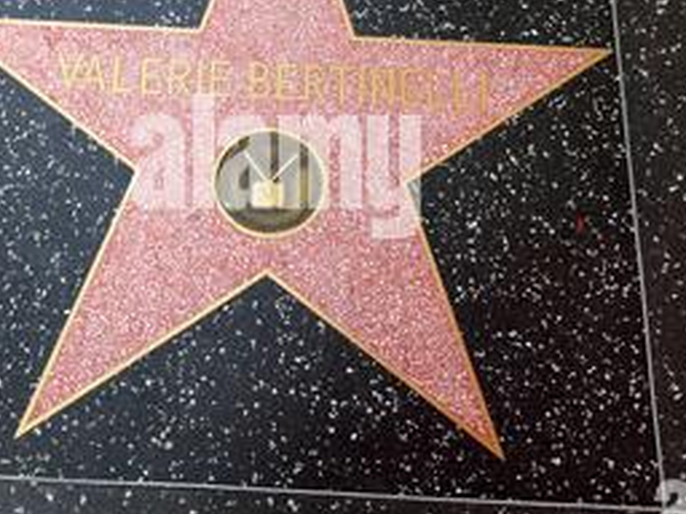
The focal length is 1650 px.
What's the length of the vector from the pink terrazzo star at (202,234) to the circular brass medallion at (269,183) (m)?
0.11

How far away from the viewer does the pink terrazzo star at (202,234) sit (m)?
2.11

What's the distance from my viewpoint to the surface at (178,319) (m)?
2.07

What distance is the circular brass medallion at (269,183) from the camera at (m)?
2.13

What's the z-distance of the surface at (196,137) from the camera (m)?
2.15

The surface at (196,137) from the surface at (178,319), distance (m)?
0.25

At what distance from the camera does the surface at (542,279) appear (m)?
2.11

